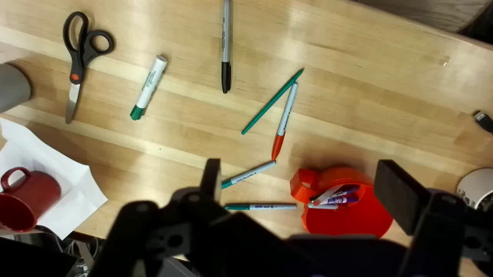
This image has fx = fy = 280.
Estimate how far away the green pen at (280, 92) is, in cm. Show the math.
Actual size ≈ 14.8 cm
Edges: (241, 133), (304, 68)
Size in the image = √((304 - 241)² + (133 - 68)²) = 91 px
Depth = focal length × actual size / size in the image = 280 × 14.8 / 91 = 45.5 cm
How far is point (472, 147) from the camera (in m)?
0.466
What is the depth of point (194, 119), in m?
0.483
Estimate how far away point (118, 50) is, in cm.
44.2
